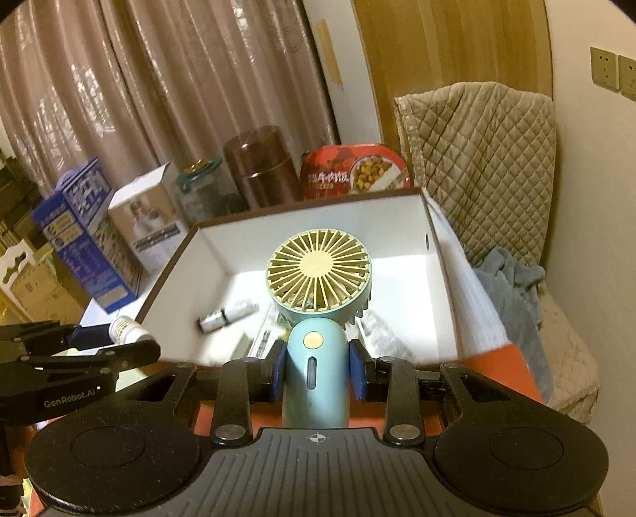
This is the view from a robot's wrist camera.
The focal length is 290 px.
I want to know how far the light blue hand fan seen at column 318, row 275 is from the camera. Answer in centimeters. It's 14.8 centimeters away.
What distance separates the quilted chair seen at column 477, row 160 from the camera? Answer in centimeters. It's 52.7 centimeters away.
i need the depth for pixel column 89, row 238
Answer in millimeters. Maybe 423 millimeters.
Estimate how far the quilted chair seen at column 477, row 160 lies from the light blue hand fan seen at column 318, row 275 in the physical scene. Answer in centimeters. Straight line: 56.1 centimeters.
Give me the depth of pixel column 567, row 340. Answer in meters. I'd say 0.536 meters.
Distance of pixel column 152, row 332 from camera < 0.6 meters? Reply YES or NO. YES
